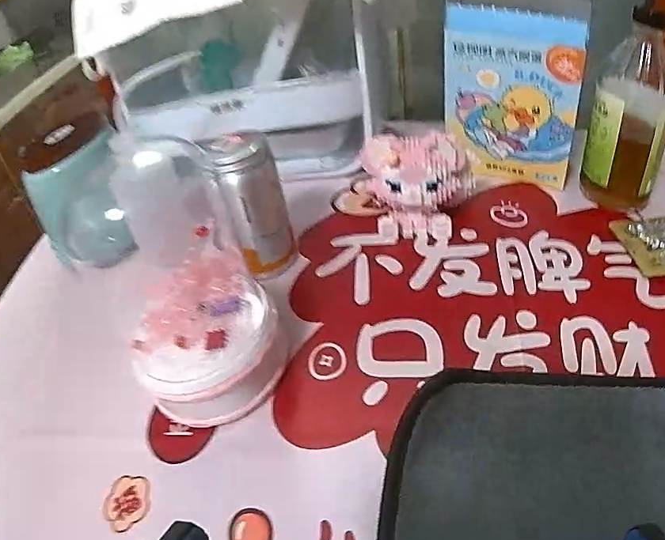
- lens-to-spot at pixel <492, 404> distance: 0.269 m
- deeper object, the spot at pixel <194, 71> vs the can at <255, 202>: the spot at pixel <194, 71>
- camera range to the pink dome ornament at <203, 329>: 0.290 m
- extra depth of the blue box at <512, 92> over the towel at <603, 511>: 0.186 m
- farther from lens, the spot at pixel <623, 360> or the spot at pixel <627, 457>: the spot at pixel <623, 360>
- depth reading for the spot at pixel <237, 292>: 0.304 m
